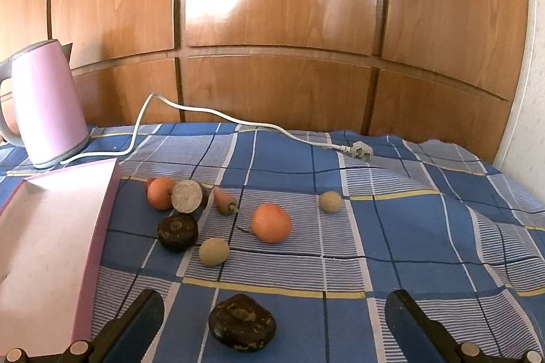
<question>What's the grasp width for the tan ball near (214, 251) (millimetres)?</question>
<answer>29 millimetres</answer>
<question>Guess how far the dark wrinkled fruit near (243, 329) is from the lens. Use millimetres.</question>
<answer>168 millimetres</answer>
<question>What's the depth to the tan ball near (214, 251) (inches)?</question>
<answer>9.4 inches</answer>
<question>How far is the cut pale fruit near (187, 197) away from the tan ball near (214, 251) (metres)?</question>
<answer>0.069 metres</answer>
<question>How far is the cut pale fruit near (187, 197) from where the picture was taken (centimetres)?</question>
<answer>26.8 centimetres</answer>
